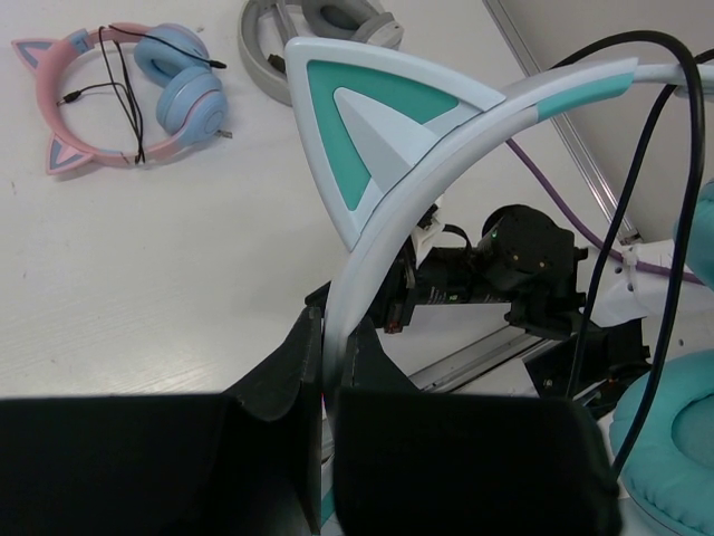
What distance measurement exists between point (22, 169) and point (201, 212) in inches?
7.69

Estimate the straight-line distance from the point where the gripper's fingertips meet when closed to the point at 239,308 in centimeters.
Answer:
38.6

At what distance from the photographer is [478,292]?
1.344 ft

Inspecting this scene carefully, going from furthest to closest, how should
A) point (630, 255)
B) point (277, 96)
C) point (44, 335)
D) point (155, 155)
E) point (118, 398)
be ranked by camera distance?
point (277, 96), point (155, 155), point (44, 335), point (630, 255), point (118, 398)

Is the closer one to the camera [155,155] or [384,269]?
[384,269]

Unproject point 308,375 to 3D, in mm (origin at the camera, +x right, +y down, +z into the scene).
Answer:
(-10, 21, 89)

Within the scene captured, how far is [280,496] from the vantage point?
0.208ft

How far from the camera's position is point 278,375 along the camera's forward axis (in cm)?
8.9

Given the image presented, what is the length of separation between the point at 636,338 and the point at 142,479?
0.57m

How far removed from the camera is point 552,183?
72.0cm

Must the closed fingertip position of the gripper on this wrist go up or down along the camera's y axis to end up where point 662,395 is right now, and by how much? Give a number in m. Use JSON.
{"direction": "down", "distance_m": 0.031}

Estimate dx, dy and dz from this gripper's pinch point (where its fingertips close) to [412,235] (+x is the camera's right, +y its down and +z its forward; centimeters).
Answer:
(5.3, -4.8, 22.8)

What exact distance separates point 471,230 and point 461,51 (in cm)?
33.5

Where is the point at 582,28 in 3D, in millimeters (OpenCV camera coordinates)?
(384, -414, 737)

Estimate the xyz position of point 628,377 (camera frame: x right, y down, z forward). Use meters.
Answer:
(0.322, 0.125, 0.514)

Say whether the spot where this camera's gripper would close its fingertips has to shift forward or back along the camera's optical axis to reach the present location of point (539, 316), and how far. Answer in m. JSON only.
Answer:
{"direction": "forward", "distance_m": 0.255}

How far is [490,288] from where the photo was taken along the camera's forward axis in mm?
404

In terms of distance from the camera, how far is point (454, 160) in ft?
0.35

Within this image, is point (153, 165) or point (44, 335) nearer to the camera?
point (44, 335)

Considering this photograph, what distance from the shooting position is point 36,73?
0.49 meters

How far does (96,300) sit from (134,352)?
70 mm

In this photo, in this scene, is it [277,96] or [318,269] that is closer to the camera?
[318,269]

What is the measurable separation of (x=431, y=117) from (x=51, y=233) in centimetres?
51.0

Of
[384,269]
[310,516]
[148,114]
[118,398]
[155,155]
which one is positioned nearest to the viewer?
[118,398]

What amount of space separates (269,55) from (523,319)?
0.50 m

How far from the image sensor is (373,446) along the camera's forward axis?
32mm

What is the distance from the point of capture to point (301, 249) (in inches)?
21.89
